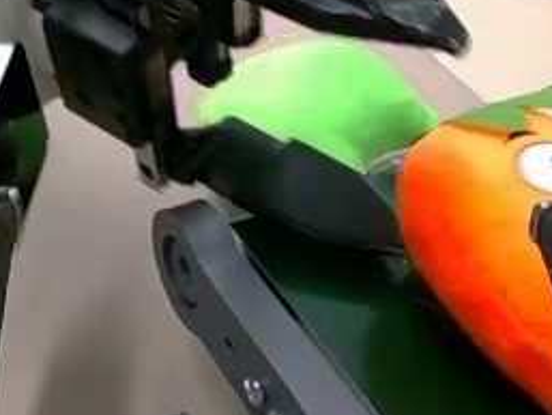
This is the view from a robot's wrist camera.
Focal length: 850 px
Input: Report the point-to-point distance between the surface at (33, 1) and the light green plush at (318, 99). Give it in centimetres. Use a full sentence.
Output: Taking depth into account, the surface at (33, 1) and the light green plush at (318, 99) are 16.2 cm apart.
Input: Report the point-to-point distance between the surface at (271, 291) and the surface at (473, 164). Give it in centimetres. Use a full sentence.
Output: Taking depth into account, the surface at (271, 291) and the surface at (473, 164) are 6.5 cm apart.
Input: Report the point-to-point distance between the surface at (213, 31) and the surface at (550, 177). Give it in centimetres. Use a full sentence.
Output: Taking depth into account, the surface at (213, 31) and the surface at (550, 177) are 9.5 cm apart.
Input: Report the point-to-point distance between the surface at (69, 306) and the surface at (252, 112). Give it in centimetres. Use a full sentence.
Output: Taking depth into account, the surface at (69, 306) and the surface at (252, 112) are 10.7 cm apart.
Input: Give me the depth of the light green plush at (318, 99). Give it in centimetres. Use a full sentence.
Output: The light green plush at (318, 99) sits 35.3 cm from the camera.
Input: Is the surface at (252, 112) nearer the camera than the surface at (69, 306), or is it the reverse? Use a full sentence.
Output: Of the surface at (252, 112) and the surface at (69, 306), the shallower in depth is the surface at (69, 306).
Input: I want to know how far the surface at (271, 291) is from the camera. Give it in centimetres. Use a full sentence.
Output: The z-distance from the camera to the surface at (271, 291) is 24.2 cm.
